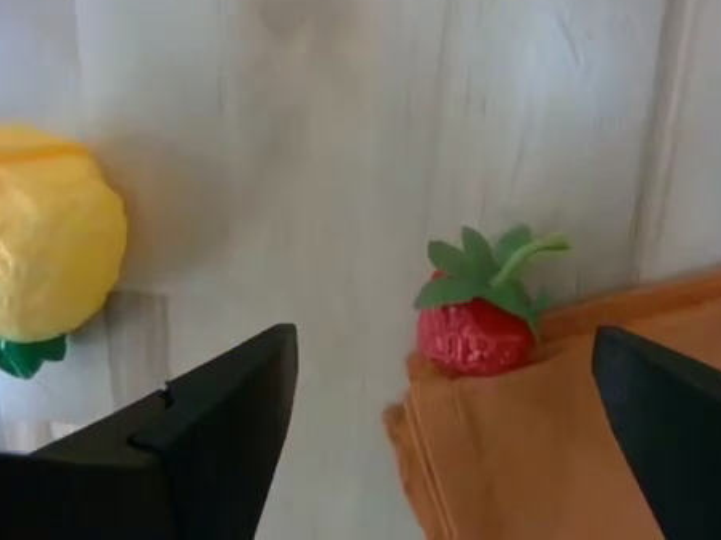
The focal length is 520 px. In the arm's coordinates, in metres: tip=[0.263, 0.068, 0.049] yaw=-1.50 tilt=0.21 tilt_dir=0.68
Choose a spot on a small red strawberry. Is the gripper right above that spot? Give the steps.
Small red strawberry: at (476, 330)
Spot straight below the gripper: (450, 316)
Error right in the picture ≈ 0.007 m
Error up in the picture ≈ -0.003 m
Picture right, in the arm's axes = (cos(yaw), sin(yaw)) = (cos(-1.50), sin(-1.50)) = (0.071, -0.997)
Picture up, in the arm's axes = (-sin(yaw), cos(yaw)) = (0.997, 0.071)
Move = error right × picture right + error up × picture up = 0.007 × (0.071, -0.997) + (-0.003) × (0.997, 0.071) = (-0.002, -0.007) m
Target = tip + move = (0.263, 0.068) + (-0.002, -0.007) = (0.261, 0.061) m
Distance to move = √((-0.002)² + (-0.007)²) = 0.007 m
Lined up (within 0.02 m)? 0.007 < 0.02, so yes
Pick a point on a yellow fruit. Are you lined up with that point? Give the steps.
Yellow fruit: at (20, 236)
Spot straight below the gripper: (450, 316)
Error right in the picture ≈ -0.102 m
Error up in the picture ≈ 0.021 m
Picture right, in the arm's axes = (cos(yaw), sin(yaw)) = (cos(-1.50), sin(-1.50)) = (0.071, -0.997)
Picture up, in the arm's axes = (-sin(yaw), cos(yaw)) = (0.997, 0.071)
Move = error right × picture right + error up × picture up = -0.102 × (0.071, -0.997) + 0.021 × (0.997, 0.071) = (0.014, 0.103) m
Target = tip + move = (0.263, 0.068) + (0.014, 0.103) = (0.277, 0.171) m
Distance to move = √(0.014² + 0.103²) = 0.104 m
Lined up (within 0.02 m)? 0.104 ≥ 0.02, so no
